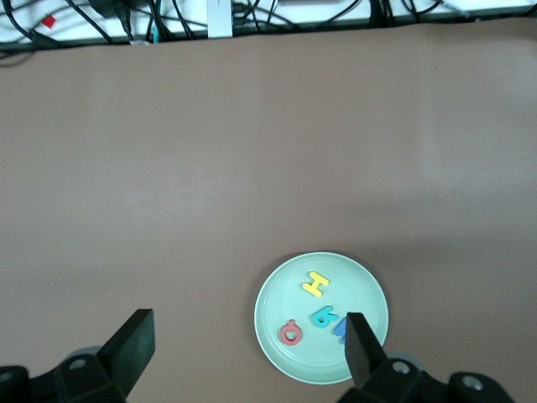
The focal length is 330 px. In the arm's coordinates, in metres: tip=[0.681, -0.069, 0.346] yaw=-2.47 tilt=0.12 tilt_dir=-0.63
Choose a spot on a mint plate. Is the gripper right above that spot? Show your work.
Mint plate: pixel (280, 302)
Going straight down, the gripper lands at: (272, 250)
Gap right in the image: about 0.011 m
Gap up in the image: about -0.081 m
Image right, in the arm's axes = (cos(yaw), sin(yaw)) = (cos(-2.47), sin(-2.47)) = (-0.783, -0.622)
Image up, in the arm's axes = (-sin(yaw), cos(yaw)) = (0.622, -0.783)
Move = gap right * image right + gap up * image up = 0.011 * (-0.783, -0.622) + (-0.081) * (0.622, -0.783) = (-0.059, 0.057) m
Target = tip + move = (0.681, -0.069) + (-0.059, 0.057) = (0.622, -0.012) m
Distance to move = sqrt((-0.059)^2 + 0.057^2) = 0.082 m
Lined up (within 0.02 m)? 0.082 >= 0.02, so no
